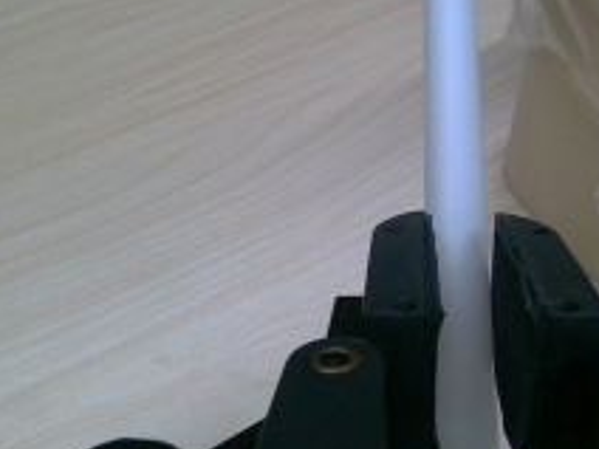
> What is the depth value of point <495, 368> (centimeters)?
9.7cm from the camera.
> Does point <125, 15> or the stick @ <453, 111> sit farther from the camera?
My answer is point <125, 15>.
> In three-dimensional space, how far apart are point <125, 15> and the stick @ <453, 111> (centimeters)?
My estimate is 31.1cm.
> What's the distance between point <24, 424> and point <210, 139> (centimeters)?
Estimated: 15.5cm.
> Which lies at a shorter distance from the camera: point <9, 441> or point <210, 139>?
Point <9, 441>.
> How much more distant from the viewpoint is point <360, 94> than point <24, 424> (centimeters)?
By about 7.9cm.
> Is the separation between point <337, 86> and the camera under 70cm?
Yes
> Measure how far point <337, 86> and point <9, 441> are from each other. Give it in centimeters.
Roughly 22.7cm.
